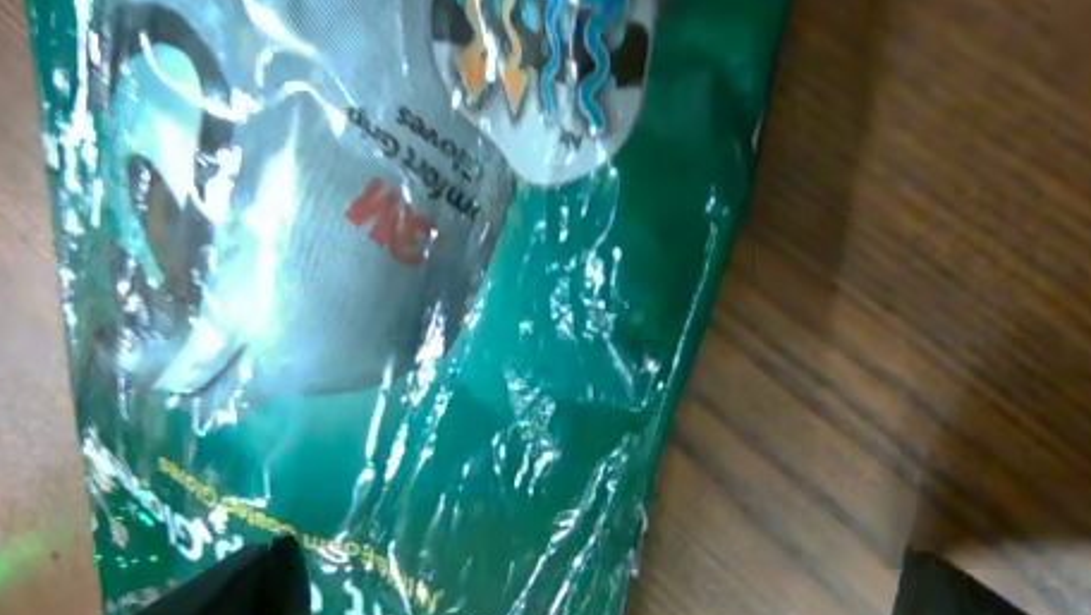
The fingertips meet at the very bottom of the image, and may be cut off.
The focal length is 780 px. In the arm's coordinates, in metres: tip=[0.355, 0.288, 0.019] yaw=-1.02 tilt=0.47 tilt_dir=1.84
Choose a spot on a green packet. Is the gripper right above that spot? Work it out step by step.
Green packet: at (403, 84)
Spot straight below the gripper: (643, 515)
Error right in the image ≈ -0.030 m
Error up in the image ≈ 0.060 m
Image right, in the arm's axes = (cos(yaw), sin(yaw)) = (cos(-1.02), sin(-1.02)) = (0.523, -0.852)
Image up, in the arm's axes = (-sin(yaw), cos(yaw)) = (0.852, 0.523)
Move = error right × image right + error up × image up = -0.030 × (0.523, -0.852) + 0.060 × (0.852, 0.523) = (0.035, 0.057) m
New position = tip + move = (0.355, 0.288) + (0.035, 0.057) = (0.390, 0.345) m
Distance to move = √(0.035² + 0.057²) = 0.067 m
Lined up (within 0.02 m)? 0.067 ≥ 0.02, so no
